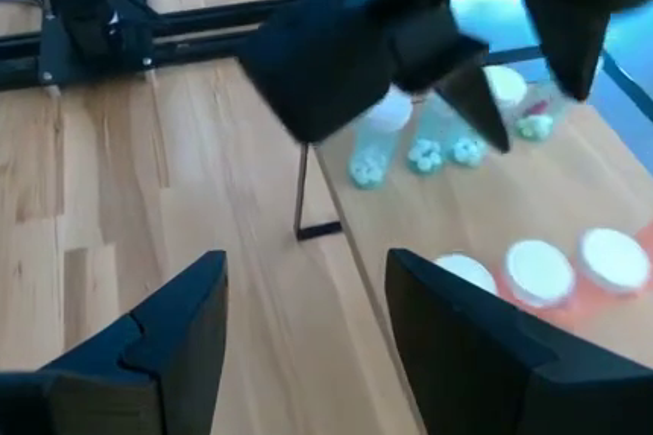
**How far is the white cap located at [465, 262] from me, looking through this camera?**
200 mm

**do i go right to grab the white cap located at [465, 262]?**
Yes

